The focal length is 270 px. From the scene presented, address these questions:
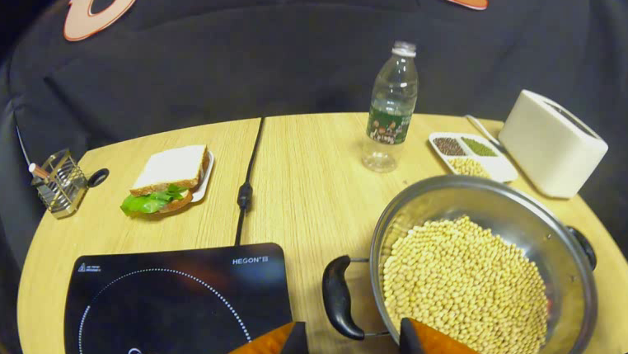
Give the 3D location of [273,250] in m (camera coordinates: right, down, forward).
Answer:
(-0.038, 0.073, 0.224)

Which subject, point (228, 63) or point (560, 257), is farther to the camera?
point (228, 63)

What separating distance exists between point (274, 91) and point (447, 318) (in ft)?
1.934

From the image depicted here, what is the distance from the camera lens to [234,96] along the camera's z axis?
0.577 metres

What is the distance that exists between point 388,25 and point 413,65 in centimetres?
27.6

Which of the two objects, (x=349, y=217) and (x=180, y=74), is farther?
(x=180, y=74)

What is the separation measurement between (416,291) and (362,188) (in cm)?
18.5

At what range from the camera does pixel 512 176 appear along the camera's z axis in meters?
0.359

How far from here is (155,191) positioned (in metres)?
0.307

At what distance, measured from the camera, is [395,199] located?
23.7cm

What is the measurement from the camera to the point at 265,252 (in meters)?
0.222

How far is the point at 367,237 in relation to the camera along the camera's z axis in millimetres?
291

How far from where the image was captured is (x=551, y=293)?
17.2 cm

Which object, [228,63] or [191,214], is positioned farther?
[228,63]

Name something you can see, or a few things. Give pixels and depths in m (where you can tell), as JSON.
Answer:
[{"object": "steel pot", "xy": [472, 198], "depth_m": 0.264}, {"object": "black induction cooktop", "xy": [166, 309], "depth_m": 0.167}, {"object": "wire holder", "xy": [60, 182]}, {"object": "black cable", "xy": [246, 187]}, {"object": "plate", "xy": [203, 182], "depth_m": 0.359}, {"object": "water bottle", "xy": [390, 107]}]

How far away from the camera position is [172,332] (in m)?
0.151

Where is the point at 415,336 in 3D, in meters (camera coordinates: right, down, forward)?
(0.049, 0.089, 0.100)

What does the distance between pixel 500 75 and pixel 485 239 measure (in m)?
0.575
